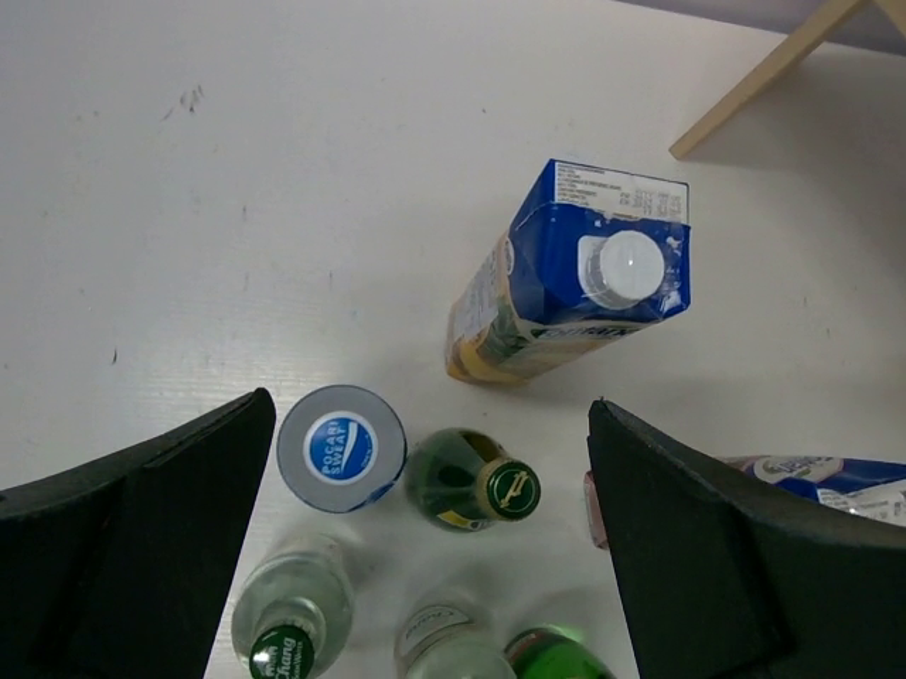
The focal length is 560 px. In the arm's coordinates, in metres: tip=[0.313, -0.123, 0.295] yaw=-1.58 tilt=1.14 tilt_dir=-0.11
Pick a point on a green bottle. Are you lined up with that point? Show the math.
Green bottle: pixel (463, 481)
Spot straight below the gripper: (384, 439)
Error right in the image ≈ 0.046 m
Error up in the image ≈ -0.019 m
Image right, in the arm's axes = (cos(yaw), sin(yaw)) = (cos(-1.58), sin(-1.58)) = (-0.009, -1.000)
Image up, in the arm's axes = (-sin(yaw), cos(yaw)) = (1.000, -0.009)
Move = error right × image right + error up × image up = 0.046 × (-0.009, -1.000) + (-0.019) × (1.000, -0.009) = (-0.019, -0.046) m
Goal = tip + move = (0.313, -0.123) + (-0.019, -0.046) = (0.294, -0.169) m
Length of the move = √((-0.019)² + (-0.046)²) = 0.050 m
Lined up (within 0.02 m)? 0.050 ≥ 0.02, so no
